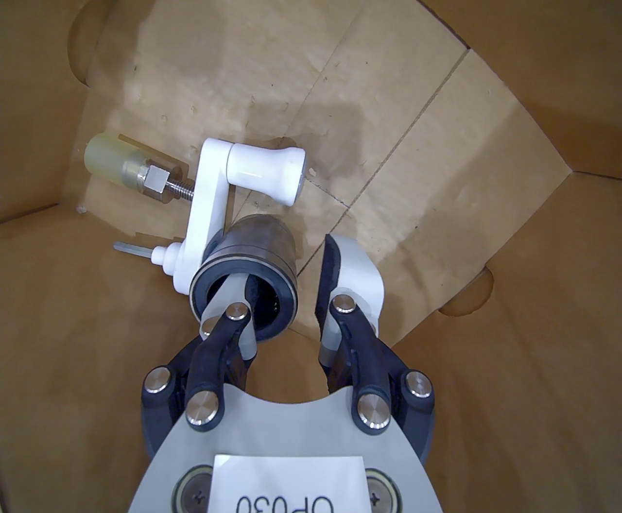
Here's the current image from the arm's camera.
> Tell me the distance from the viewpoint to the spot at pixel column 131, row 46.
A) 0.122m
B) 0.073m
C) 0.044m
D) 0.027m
A
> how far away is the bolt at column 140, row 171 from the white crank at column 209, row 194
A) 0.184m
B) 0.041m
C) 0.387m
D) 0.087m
B
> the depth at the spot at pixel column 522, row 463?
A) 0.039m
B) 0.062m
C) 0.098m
C
